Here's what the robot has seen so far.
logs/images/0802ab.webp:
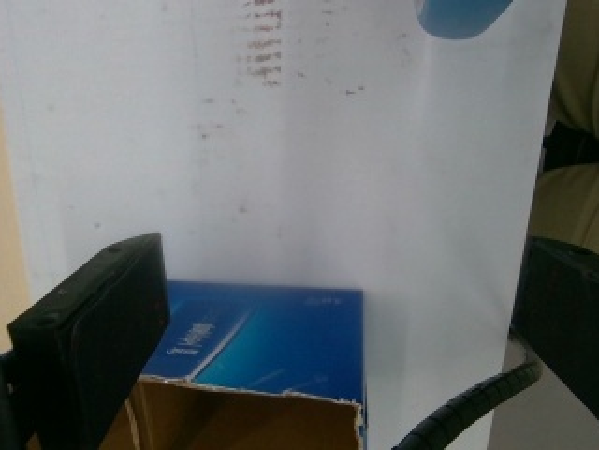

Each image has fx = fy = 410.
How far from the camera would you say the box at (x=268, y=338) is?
Roughly 11.8 inches.
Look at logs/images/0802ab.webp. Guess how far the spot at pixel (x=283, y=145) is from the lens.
Roughly 14.4 inches.
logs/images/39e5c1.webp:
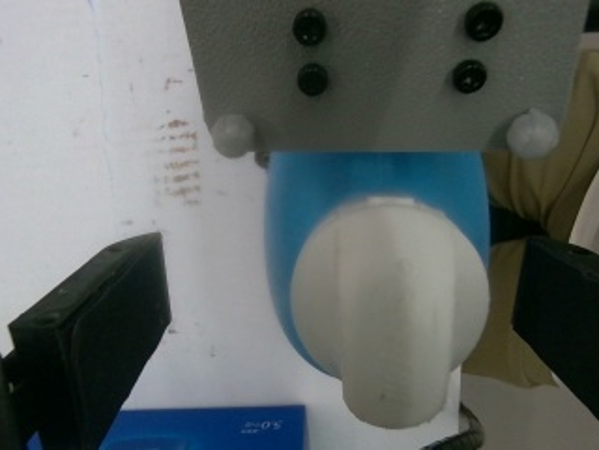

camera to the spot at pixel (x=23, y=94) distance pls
Roughly 13.3 inches.
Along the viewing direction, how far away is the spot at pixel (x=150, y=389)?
Roughly 14.6 inches.
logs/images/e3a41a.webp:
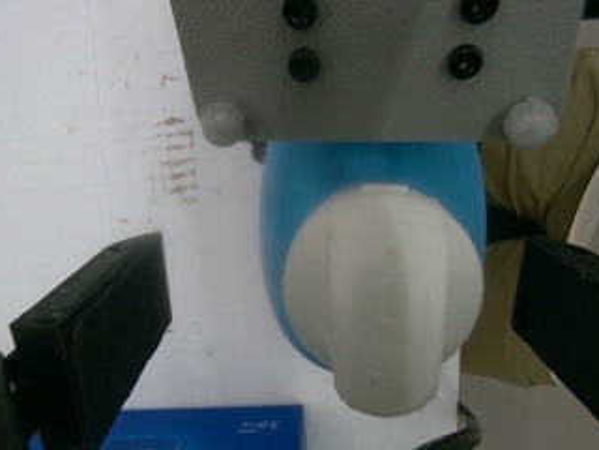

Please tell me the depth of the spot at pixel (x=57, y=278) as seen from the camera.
Roughly 14.1 inches.
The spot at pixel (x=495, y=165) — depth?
Roughly 17.8 inches.
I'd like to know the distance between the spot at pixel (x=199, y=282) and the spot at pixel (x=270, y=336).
Roughly 3.1 inches.
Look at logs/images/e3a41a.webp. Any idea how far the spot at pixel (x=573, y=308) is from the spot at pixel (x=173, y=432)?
Roughly 13.4 inches.
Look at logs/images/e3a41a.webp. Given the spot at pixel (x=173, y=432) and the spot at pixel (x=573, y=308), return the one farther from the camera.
The spot at pixel (x=173, y=432).
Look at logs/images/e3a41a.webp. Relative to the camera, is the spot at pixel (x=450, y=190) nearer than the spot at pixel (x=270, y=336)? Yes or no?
Yes.
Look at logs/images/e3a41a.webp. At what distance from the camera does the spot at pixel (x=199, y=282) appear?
Roughly 13.9 inches.
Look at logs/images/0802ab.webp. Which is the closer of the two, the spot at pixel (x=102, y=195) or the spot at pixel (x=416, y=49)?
The spot at pixel (x=416, y=49).
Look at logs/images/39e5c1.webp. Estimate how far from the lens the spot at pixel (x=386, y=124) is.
Roughly 2.6 inches.
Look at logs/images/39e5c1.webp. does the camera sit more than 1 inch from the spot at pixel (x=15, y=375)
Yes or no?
Yes.
